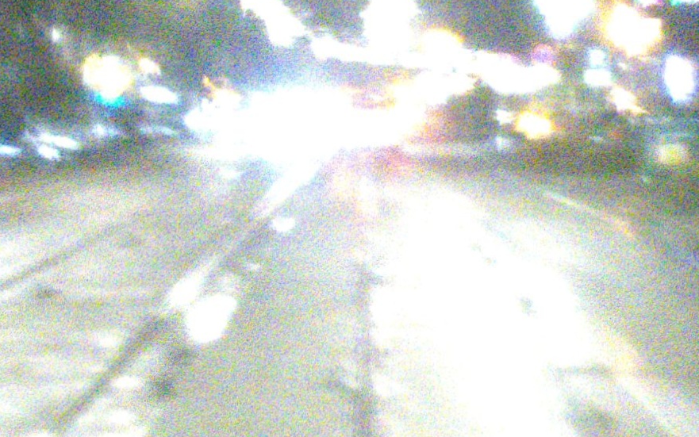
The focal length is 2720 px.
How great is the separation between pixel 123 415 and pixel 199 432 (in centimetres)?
75

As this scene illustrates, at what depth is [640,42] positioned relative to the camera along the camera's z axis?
229ft

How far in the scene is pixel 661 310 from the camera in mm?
19555

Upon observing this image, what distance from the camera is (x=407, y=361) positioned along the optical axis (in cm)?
1604

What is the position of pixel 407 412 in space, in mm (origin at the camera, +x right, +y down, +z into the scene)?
(277, 916, 12955)

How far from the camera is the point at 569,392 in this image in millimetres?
14492

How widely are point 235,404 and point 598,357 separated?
11.4 feet

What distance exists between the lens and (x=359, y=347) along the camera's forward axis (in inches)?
640

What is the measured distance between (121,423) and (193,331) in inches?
198

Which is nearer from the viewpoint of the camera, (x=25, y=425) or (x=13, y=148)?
(x=25, y=425)

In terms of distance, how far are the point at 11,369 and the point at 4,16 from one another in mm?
52194

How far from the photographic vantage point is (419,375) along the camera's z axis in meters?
14.9

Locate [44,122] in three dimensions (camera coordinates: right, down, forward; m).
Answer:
(-8.04, -2.52, 71.84)

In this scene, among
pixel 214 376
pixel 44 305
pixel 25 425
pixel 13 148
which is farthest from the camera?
pixel 13 148

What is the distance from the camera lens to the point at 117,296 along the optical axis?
2006 cm

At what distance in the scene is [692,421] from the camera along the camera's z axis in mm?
12898

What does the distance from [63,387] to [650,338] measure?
454 centimetres

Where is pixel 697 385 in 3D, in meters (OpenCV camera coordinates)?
(1.89, 0.90, 14.73)

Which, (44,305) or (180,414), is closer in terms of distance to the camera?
(180,414)

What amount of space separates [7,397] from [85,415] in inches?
39.8

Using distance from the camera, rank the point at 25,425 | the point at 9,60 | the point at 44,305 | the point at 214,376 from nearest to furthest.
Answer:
the point at 25,425
the point at 214,376
the point at 44,305
the point at 9,60

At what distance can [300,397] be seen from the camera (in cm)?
1389

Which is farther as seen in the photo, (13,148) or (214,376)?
(13,148)
